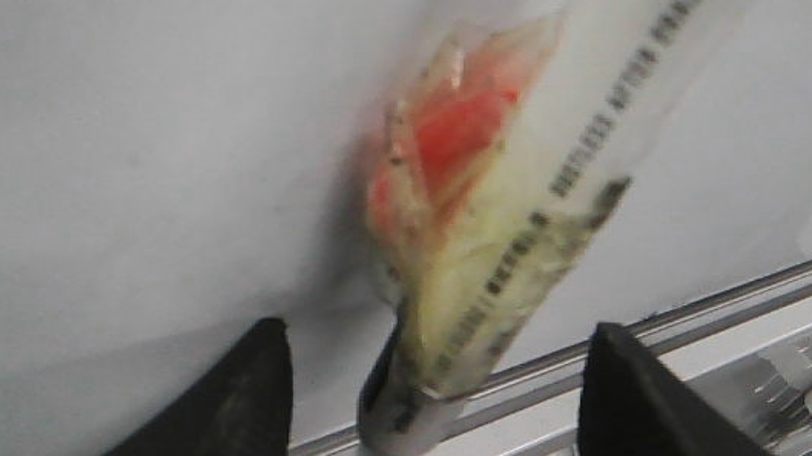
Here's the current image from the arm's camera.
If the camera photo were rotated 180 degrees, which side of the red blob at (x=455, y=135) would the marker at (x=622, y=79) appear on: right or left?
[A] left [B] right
A
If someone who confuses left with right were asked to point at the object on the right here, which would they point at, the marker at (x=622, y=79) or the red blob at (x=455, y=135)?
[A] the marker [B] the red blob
B
